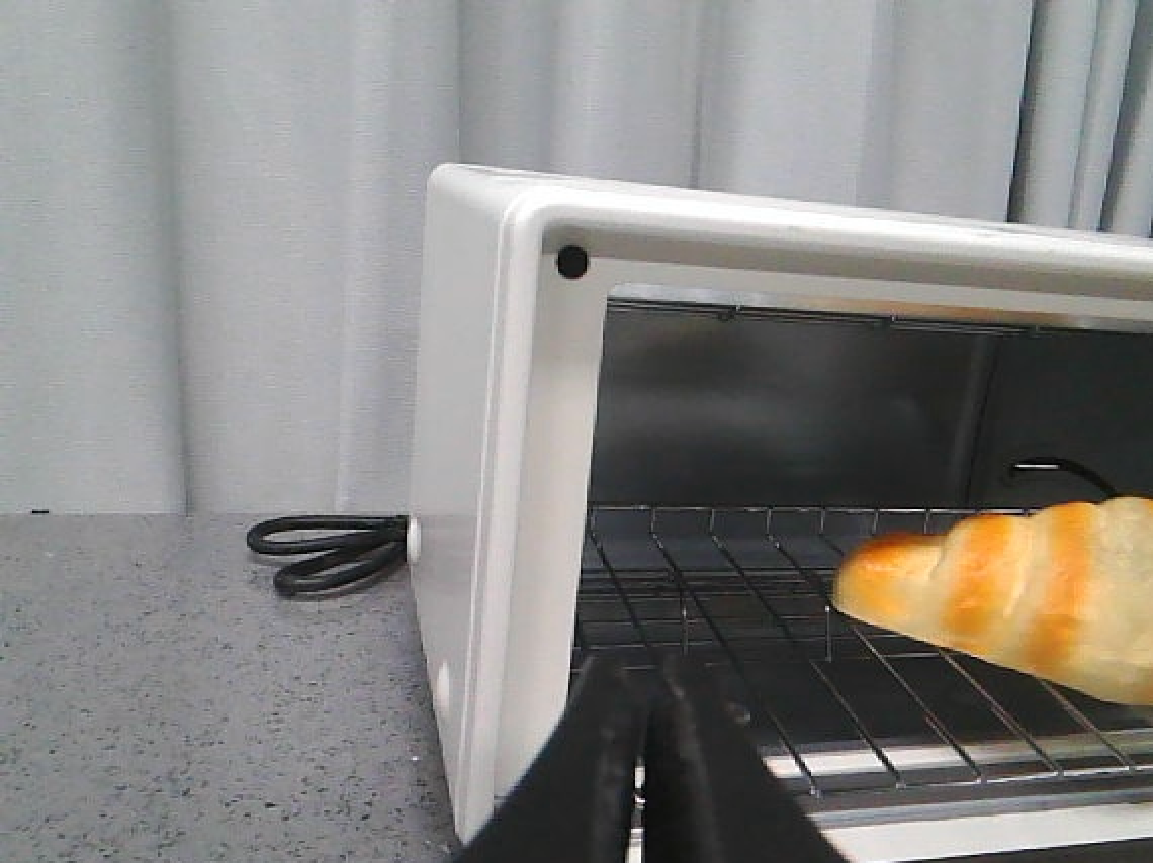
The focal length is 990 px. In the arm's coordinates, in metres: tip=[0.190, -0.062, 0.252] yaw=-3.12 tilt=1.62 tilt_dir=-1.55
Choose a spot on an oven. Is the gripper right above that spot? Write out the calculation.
Oven: pixel (504, 506)
Spot straight below the gripper: below the picture
Gap right in the picture ≈ -0.033 m
Gap up in the picture ≈ 0.135 m
Picture right, in the arm's axes = (cos(yaw), sin(yaw)) = (cos(-3.12), sin(-3.12)) = (-1.000, -0.022)
Picture up, in the arm's axes = (-sin(yaw), cos(yaw)) = (0.022, -1.000)
Move = gap right × picture right + gap up × picture up = -0.033 × (-1.000, -0.022) + 0.135 × (0.022, -1.000) = (0.036, -0.134) m
New position = tip + move = (0.190, -0.062) + (0.036, -0.134) = (0.226, -0.196) m
Length of the move = √(0.036² + (-0.134)²) = 0.139 m
Lined up (within 0.02 m)? 0.139 ≥ 0.02, so no
